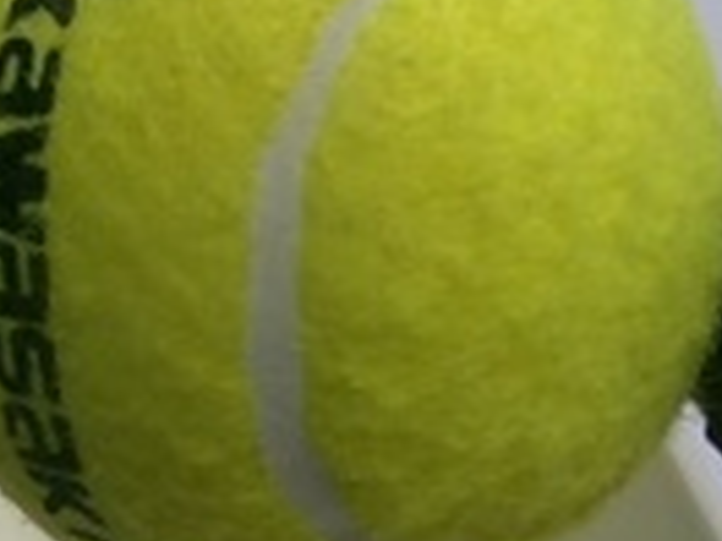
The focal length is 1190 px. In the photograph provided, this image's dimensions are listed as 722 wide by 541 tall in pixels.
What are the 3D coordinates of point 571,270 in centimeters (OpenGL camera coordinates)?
(1.2, 0.0, -6.9)

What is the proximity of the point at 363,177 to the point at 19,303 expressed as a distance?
0.070 ft

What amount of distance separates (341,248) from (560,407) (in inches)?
0.67

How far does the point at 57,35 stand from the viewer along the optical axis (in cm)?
6.7

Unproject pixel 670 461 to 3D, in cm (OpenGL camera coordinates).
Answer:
(3.4, -2.1, -13.5)

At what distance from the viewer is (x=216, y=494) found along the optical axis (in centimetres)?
6.9

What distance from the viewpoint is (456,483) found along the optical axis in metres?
0.070

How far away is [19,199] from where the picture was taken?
0.218ft

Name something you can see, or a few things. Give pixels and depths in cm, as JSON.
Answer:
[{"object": "yellow tennis ball", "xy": [325, 199], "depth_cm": 6.4}]

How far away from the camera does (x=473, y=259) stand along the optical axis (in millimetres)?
66

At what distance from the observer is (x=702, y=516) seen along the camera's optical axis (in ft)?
0.433

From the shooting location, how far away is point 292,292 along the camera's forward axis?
64mm

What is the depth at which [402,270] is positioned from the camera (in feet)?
0.213

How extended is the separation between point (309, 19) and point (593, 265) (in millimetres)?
21
